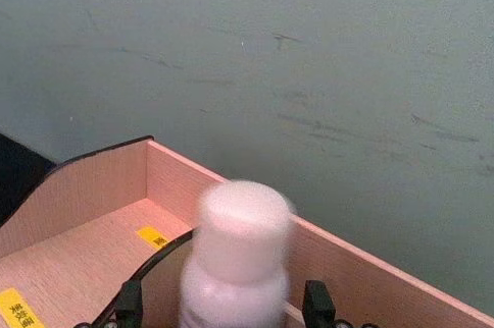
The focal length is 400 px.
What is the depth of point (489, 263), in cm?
26.8
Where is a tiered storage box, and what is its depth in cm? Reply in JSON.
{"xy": [64, 278], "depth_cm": 25.6}
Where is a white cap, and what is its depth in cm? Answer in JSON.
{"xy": [233, 278], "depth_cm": 14.4}
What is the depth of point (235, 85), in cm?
34.4
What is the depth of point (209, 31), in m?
0.34
